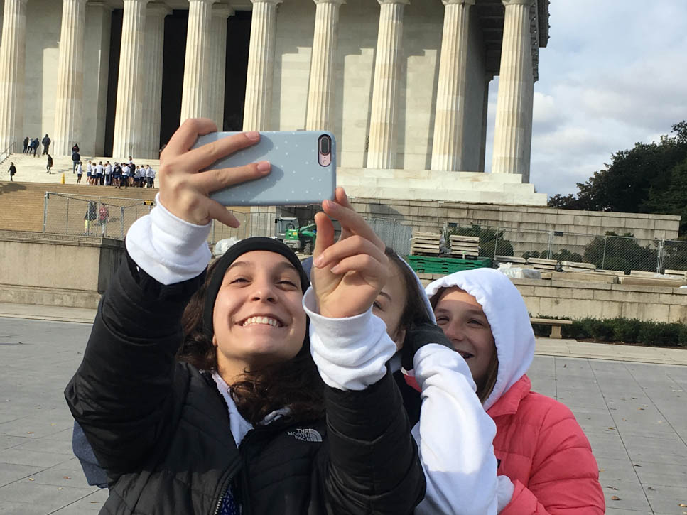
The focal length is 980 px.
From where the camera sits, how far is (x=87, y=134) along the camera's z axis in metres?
59.0

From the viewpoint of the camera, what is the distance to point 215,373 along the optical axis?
3015 millimetres

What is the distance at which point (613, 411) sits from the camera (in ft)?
43.8

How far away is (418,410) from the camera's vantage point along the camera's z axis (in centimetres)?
305

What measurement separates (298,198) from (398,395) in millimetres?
599

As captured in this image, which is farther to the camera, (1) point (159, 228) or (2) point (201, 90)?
(2) point (201, 90)

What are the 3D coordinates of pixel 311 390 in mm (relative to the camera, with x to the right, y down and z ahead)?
(-95, 393, 2890)

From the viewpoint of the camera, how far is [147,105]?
56721 millimetres

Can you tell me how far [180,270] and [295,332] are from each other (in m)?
0.53

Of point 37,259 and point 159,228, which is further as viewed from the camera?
point 37,259

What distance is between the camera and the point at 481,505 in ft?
8.79

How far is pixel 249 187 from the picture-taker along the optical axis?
2.29m

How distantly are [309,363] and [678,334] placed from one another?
81.5 feet

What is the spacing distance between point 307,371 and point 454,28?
173 feet

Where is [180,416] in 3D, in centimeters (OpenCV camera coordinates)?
(-47, 47, 282)

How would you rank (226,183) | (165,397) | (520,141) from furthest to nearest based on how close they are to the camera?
(520,141)
(165,397)
(226,183)

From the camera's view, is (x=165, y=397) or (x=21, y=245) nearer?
(x=165, y=397)

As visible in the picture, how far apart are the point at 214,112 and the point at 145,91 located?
4.25 m

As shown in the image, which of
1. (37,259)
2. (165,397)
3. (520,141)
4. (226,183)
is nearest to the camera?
(226,183)

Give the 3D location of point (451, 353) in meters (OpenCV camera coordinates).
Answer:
(0.31, 0.28, 2.85)

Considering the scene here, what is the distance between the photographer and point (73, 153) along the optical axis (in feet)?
170

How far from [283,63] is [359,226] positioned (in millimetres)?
56347

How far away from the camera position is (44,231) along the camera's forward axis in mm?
30667
